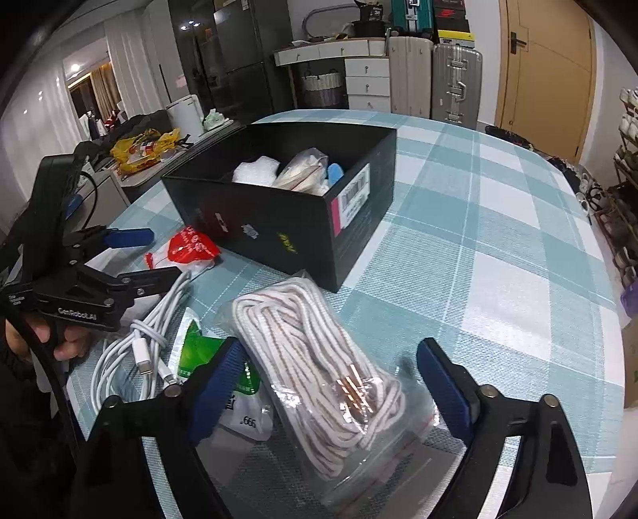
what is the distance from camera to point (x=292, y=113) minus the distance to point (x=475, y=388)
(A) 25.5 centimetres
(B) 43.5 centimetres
(B)
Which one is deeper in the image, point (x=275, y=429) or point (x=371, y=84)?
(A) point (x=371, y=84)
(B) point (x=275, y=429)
(A)
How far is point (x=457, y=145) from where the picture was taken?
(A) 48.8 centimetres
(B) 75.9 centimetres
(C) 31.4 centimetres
(C)
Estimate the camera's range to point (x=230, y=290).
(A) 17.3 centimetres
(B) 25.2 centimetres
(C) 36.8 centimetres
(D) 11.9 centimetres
(A)
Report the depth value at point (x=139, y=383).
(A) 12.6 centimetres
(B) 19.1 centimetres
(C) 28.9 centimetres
(A)
